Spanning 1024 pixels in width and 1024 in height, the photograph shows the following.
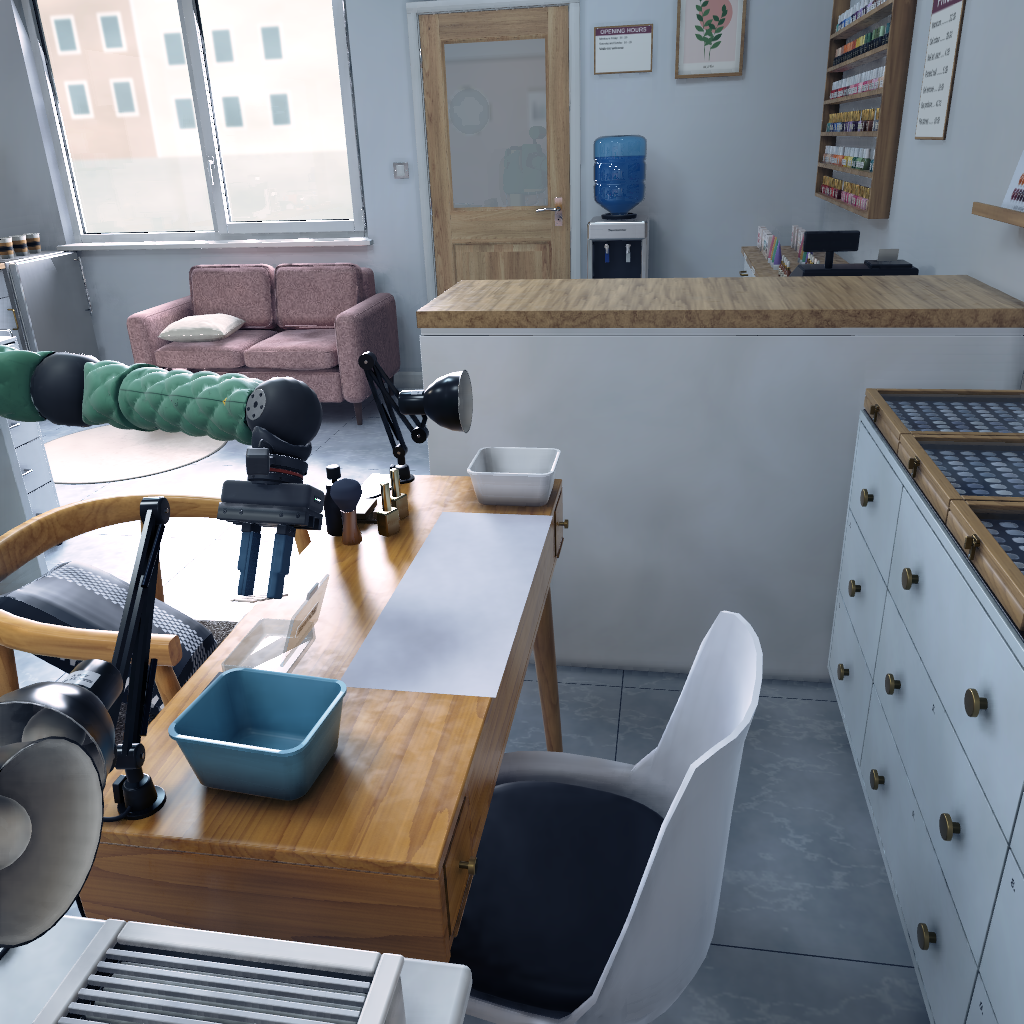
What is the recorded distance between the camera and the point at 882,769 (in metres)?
1.579

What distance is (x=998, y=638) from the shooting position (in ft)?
3.498

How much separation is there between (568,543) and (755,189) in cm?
309.7

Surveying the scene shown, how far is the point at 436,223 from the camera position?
16.138ft

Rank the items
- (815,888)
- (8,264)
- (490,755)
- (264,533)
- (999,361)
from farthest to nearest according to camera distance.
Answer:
(8,264) → (264,533) → (999,361) → (815,888) → (490,755)

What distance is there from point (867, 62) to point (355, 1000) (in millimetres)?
4057

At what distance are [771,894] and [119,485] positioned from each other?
130.47 inches

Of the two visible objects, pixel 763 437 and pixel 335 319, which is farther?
pixel 335 319

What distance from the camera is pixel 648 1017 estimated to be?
1.031 metres

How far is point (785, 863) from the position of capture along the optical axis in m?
1.772

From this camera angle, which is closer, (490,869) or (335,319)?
(490,869)

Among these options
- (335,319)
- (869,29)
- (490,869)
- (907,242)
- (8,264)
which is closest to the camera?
(490,869)

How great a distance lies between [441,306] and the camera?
7.131 ft

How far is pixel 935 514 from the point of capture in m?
1.342

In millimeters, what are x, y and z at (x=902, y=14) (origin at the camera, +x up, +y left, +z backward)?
(1688, -1325, -2944)

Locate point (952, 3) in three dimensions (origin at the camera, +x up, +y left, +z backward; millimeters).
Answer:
(1477, -1280, -2521)

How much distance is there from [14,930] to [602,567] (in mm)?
1870

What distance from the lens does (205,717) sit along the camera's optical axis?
0.952 meters

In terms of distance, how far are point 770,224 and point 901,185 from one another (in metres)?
1.631

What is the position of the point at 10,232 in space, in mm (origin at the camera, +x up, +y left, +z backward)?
(1730, 3105, -5372)

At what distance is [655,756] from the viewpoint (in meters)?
1.333

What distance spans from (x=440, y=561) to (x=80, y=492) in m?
3.055

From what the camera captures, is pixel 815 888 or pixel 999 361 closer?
pixel 815 888
